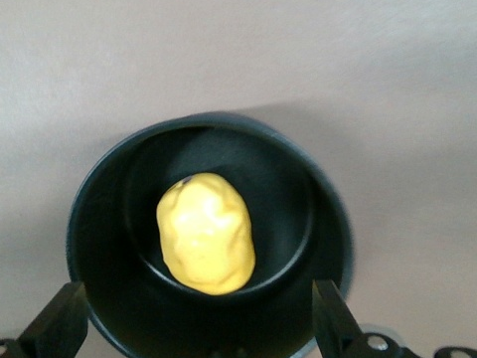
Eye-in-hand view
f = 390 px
The pot at <102, 235> - right of the hand or not? Reply YES or NO. Answer: NO
Euclidean distance, fingertips → the potato at <206, 232>, in mm? Number only. Answer: 86
How far ahead of the fingertips, in the direction they point, is the pot at <102, 235>, in mm? Number only. Answer: 109
